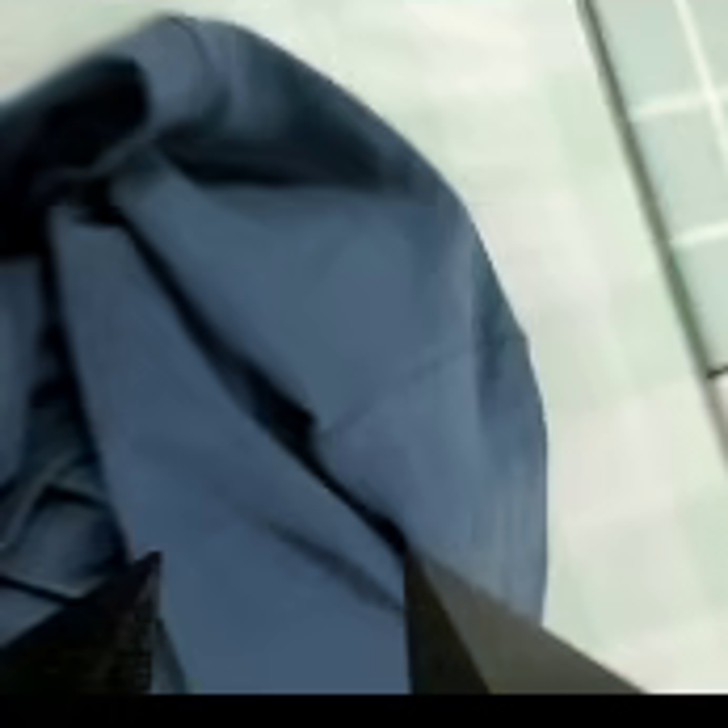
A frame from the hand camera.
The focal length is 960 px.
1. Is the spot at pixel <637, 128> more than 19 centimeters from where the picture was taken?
Yes.
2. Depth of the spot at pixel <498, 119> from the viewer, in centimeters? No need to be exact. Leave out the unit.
34
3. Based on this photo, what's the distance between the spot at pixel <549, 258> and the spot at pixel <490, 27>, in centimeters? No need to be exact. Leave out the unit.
8
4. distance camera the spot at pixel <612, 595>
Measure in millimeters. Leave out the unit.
339
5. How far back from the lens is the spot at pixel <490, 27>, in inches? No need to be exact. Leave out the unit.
14
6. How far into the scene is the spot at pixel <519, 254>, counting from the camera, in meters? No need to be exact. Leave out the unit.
0.34
